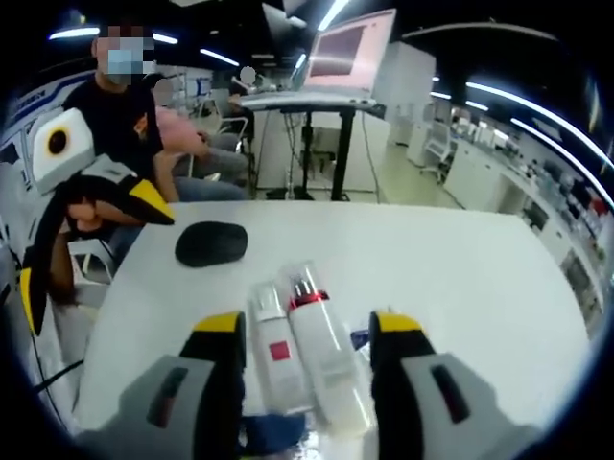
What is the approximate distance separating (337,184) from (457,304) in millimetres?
548

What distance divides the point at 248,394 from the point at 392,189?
2437 mm

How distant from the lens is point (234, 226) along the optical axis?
254 mm

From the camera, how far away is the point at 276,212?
32.5 cm

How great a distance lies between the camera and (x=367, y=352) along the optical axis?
0.516 feet

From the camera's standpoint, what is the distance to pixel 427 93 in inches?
116.31

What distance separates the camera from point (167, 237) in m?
0.255

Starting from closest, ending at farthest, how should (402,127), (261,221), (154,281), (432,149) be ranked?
(154,281), (261,221), (432,149), (402,127)

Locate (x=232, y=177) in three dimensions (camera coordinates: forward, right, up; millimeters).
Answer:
(1276, -498, 333)

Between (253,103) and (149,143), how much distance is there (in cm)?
53.1

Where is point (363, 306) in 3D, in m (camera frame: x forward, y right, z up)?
(0.200, 0.062, -0.086)

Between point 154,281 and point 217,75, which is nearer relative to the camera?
point 154,281

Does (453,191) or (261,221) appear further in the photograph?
(453,191)

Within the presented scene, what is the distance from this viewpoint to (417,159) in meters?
2.961

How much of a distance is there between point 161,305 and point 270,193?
159.6 centimetres

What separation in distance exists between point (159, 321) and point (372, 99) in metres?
0.482

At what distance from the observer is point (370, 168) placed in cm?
180.1

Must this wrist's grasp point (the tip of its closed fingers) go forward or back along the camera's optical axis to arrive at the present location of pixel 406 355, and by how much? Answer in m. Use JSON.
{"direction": "back", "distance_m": 0.061}

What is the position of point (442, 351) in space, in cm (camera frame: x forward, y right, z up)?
(14.9, 14.8, -13.5)

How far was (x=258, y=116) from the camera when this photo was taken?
1.410m

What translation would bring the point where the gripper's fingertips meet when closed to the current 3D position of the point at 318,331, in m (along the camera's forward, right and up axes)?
(0.016, -0.001, -0.027)

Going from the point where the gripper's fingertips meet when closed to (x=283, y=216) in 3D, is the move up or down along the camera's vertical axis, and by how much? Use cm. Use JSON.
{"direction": "up", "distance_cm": 7.2}

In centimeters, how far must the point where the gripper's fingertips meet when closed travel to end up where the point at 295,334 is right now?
3.9

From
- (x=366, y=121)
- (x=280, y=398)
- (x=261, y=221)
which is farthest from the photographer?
(x=366, y=121)

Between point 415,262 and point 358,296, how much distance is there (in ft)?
0.375

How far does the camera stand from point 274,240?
273 millimetres
